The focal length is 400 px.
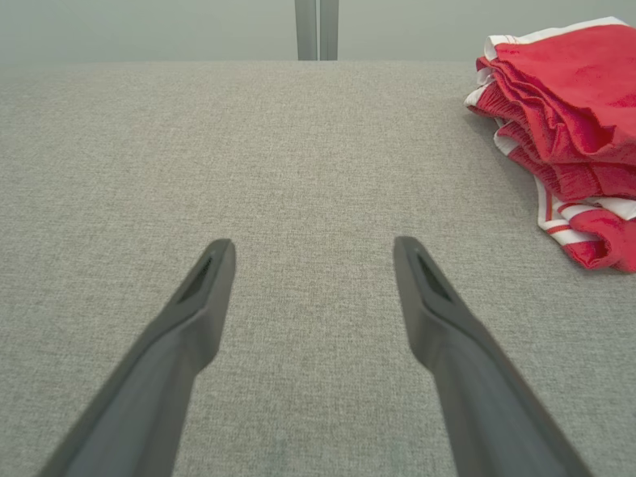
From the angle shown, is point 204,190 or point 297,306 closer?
point 297,306

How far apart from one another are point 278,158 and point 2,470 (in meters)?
0.227

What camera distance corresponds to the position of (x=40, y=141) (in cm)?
31.0

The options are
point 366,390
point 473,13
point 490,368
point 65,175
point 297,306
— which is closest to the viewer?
point 490,368

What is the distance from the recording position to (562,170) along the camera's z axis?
0.737ft

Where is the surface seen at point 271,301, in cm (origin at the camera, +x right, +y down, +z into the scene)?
(-2.4, 3.3, 21.0)

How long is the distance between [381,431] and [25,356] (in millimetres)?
176

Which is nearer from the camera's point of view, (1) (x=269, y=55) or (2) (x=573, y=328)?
(2) (x=573, y=328)

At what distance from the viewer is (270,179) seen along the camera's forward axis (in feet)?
0.889

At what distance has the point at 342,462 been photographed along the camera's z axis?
16.9 cm

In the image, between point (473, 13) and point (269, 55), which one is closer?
point (473, 13)

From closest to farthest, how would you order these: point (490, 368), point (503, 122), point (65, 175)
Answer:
point (490, 368), point (65, 175), point (503, 122)

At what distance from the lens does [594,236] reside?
8.80 inches

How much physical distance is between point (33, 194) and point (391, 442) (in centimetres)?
27.3

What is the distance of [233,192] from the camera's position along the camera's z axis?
0.860 ft

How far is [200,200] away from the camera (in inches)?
10.17

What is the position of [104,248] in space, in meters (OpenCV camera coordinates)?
(-0.127, 0.006, 0.233)

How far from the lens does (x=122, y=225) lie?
0.244 m

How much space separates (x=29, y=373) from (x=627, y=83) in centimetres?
38.7

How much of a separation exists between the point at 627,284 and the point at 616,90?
129mm

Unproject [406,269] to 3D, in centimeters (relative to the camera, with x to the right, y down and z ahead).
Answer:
(2.2, 0.8, 9.9)

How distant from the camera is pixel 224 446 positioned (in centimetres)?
17.2
